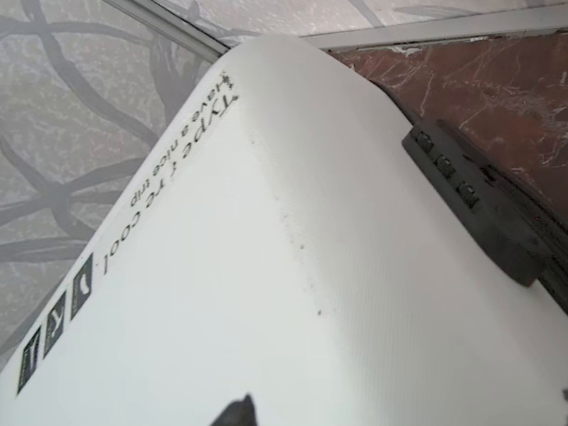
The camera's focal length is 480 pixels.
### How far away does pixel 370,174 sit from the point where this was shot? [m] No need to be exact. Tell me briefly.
Around 0.17 m.

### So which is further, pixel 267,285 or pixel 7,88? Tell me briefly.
Probably pixel 7,88.

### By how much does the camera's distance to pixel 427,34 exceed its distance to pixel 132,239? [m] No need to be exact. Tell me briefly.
Roughly 0.20 m farther from the camera.

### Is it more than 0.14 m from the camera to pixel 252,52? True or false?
True.

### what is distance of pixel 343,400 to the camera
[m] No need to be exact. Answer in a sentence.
The depth is 0.12 m.

